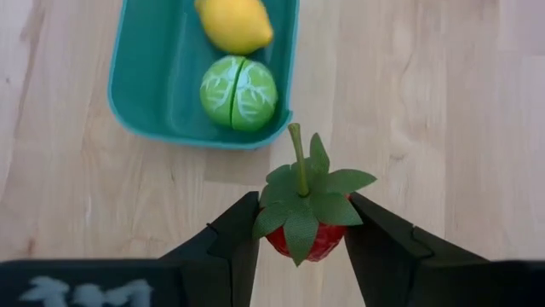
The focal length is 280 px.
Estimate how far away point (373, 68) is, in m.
0.227
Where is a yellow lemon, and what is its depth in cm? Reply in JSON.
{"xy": [234, 23], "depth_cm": 18.3}
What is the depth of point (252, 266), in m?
0.083
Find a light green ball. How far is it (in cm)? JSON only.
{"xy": [238, 93], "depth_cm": 17.3}
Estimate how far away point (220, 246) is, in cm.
6.2
